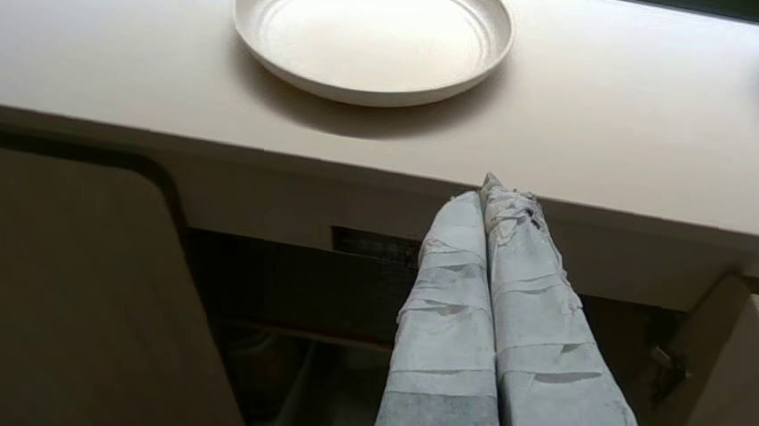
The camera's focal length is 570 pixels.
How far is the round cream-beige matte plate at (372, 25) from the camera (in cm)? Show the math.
True size ≈ 19.3 cm
Opposite edges: (235, 13), (512, 38)
Size in the image = √((512 − 235)² + (38 − 13)²) = 278 px
Depth = focal length × true size ÷ size in the image = 570 × 19.3 ÷ 278 = 39.6 cm
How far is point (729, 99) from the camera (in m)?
0.427
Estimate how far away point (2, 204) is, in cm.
40.3
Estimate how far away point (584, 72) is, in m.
0.427
